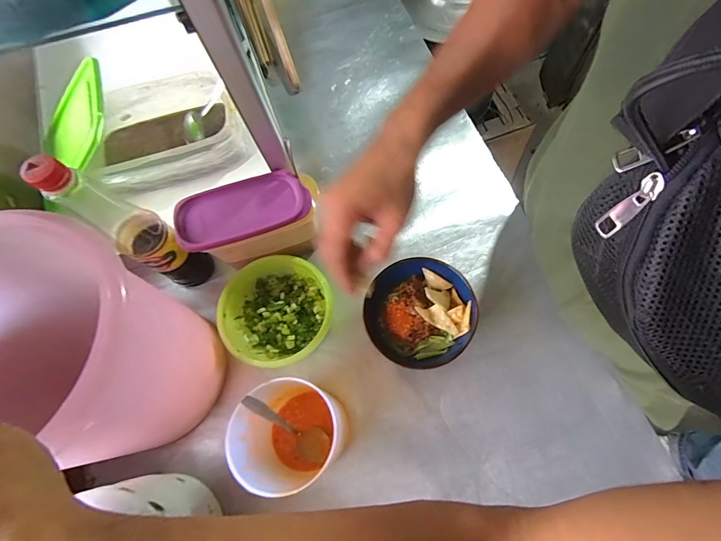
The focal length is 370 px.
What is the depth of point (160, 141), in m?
0.56
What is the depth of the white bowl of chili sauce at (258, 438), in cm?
44.8
